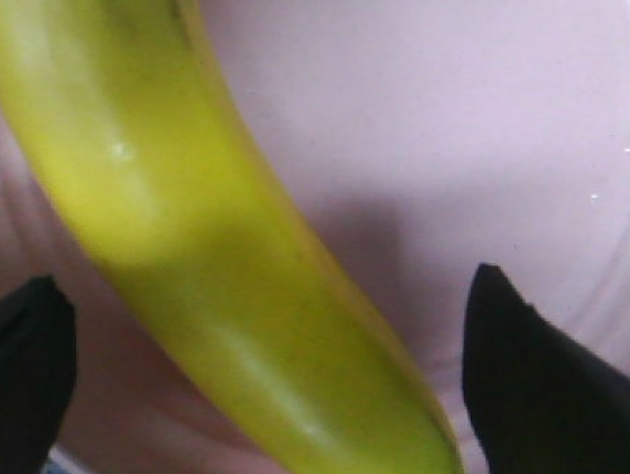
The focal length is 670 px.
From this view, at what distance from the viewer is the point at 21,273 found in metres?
0.130

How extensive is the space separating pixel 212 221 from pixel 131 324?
5.0 centimetres

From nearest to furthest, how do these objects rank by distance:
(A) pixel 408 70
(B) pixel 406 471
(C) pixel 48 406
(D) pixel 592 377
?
(D) pixel 592 377, (C) pixel 48 406, (B) pixel 406 471, (A) pixel 408 70

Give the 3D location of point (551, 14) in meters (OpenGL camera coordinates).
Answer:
(0.060, 0.056, -0.169)

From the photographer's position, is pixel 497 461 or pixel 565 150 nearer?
pixel 497 461

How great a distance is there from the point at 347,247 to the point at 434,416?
0.151 feet

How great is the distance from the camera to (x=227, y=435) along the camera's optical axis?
15.2 centimetres

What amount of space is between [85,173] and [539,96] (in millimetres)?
117

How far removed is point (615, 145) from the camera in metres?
0.176

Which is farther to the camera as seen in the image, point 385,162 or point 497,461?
point 385,162

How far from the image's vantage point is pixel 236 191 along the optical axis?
4.35 inches

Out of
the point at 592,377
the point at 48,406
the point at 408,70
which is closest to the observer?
the point at 592,377

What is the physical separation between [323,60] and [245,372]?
78 millimetres

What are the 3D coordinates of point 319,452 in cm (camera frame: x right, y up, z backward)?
(0.1, -3.7, -12.0)

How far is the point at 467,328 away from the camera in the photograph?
12.3 centimetres

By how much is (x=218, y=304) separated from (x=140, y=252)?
15mm

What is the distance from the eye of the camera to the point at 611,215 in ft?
0.580

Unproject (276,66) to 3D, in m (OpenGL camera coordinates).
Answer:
(-0.009, 0.040, -0.154)

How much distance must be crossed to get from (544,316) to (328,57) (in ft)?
0.281

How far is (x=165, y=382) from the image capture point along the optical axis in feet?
0.486

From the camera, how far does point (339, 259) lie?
0.531 feet

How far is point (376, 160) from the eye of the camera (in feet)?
0.531
